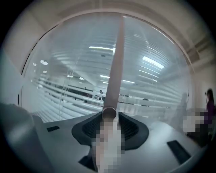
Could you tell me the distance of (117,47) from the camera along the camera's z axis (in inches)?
6.10

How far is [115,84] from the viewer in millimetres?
131

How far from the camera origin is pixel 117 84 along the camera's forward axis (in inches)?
5.15

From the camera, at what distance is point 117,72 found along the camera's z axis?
0.446 feet

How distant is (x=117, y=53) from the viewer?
149 millimetres

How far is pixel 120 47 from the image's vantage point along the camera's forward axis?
0.509 feet

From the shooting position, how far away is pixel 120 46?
15.7 centimetres

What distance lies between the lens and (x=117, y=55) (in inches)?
5.80

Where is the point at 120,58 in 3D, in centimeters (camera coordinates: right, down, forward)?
(3.7, -8.8, 14.5)

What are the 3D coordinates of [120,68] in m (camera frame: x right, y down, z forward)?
(0.033, -0.052, 0.138)

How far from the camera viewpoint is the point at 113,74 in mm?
136
